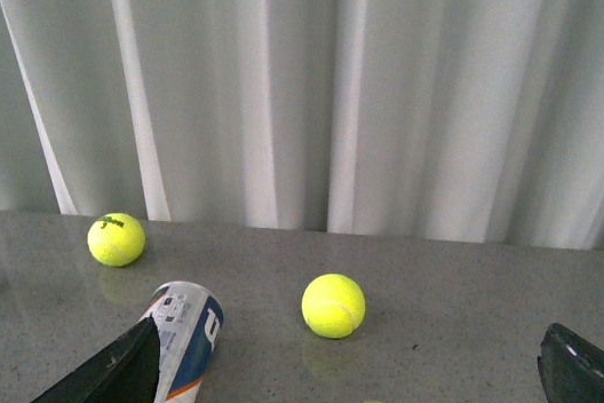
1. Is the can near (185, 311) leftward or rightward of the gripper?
Left.
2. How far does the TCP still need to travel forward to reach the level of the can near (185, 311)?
24.3 cm.
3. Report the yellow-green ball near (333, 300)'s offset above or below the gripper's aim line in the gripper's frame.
Down by 21.9 cm.
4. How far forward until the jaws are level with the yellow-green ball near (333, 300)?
28.4 cm.
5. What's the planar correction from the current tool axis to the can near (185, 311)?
Left by 11.6 cm, down by 19.9 cm.
